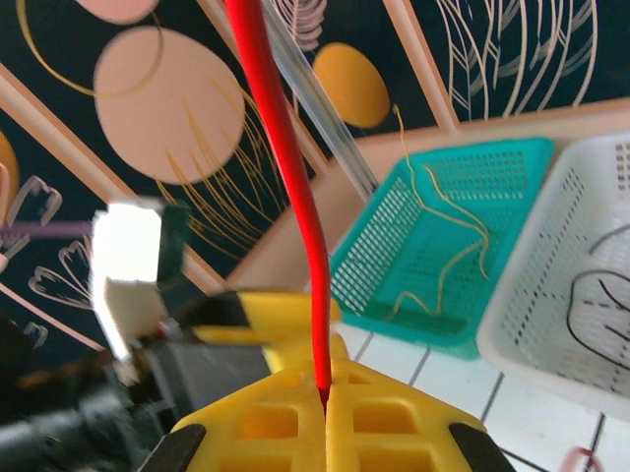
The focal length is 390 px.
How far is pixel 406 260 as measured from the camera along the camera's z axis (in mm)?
669

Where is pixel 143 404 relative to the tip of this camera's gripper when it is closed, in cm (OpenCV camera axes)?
(-7.5, 3.5, 7.0)

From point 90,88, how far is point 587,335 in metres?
0.734

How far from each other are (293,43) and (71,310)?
0.612 m

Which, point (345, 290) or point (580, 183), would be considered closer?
point (580, 183)

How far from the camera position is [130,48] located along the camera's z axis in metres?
0.605

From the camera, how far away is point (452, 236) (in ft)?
2.130

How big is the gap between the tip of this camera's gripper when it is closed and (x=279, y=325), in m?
0.145

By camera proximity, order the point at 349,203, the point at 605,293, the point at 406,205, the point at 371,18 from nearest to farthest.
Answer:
the point at 605,293
the point at 371,18
the point at 406,205
the point at 349,203

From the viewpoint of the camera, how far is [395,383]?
0.077 metres

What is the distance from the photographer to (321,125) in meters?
0.839

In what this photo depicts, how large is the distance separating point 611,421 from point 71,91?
77.2cm

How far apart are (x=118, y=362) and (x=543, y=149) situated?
1.851 ft

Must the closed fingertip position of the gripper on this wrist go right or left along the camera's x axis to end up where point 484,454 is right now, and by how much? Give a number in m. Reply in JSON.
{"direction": "right", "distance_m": 0.022}

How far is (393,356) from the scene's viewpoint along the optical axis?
55.3 centimetres

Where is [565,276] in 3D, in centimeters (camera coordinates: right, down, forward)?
(30.2, 4.4, 46.4)

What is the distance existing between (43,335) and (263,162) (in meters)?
0.467

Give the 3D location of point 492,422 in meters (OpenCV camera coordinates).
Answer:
(0.195, 0.200, 0.423)

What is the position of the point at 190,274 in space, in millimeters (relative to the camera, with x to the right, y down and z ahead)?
(-224, 63, 702)

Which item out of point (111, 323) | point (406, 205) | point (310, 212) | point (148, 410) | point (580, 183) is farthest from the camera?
point (406, 205)

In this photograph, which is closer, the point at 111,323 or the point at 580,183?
the point at 111,323

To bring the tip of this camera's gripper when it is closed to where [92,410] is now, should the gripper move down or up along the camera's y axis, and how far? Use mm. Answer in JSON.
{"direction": "down", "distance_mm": 45}

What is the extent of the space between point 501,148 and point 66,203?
65.4 centimetres

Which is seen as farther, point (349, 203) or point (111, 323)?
point (349, 203)

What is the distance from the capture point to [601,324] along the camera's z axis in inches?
16.80

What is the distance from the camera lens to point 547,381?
1.065 feet

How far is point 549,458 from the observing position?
374mm
